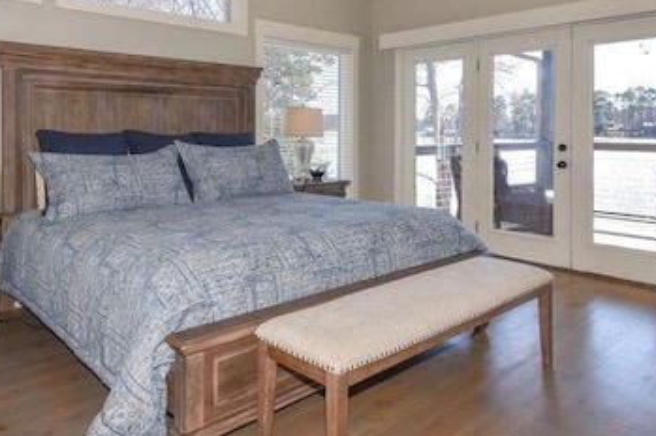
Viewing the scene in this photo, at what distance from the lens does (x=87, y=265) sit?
7.62 feet

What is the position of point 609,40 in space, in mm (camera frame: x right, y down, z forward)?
(2223, -1432, 4443)

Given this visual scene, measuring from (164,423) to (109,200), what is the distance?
1489 mm

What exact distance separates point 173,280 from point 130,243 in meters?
0.42

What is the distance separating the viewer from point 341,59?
18.8 feet

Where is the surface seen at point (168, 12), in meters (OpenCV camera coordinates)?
(-1.28, -1.65, 4.14)

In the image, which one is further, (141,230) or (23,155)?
(23,155)

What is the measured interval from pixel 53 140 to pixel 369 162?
11.6 ft

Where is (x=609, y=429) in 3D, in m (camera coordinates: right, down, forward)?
(1.10, 0.82, 2.41)

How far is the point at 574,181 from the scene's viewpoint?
4.78 meters

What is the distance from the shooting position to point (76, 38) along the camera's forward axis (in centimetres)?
361

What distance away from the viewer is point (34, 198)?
11.5ft

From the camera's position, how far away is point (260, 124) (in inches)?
192

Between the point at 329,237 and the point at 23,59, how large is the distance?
2384 millimetres

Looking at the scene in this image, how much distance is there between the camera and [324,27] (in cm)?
537

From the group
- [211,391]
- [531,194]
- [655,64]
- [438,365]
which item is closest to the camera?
[211,391]

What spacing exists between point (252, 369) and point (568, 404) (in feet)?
4.61

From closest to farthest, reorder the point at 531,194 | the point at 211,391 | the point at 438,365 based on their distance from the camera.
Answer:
the point at 211,391
the point at 438,365
the point at 531,194

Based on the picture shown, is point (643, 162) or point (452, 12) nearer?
point (643, 162)

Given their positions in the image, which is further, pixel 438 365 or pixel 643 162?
pixel 643 162

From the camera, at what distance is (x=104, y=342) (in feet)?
7.00

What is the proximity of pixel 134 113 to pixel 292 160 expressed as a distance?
180cm

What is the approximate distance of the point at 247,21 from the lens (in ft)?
15.2
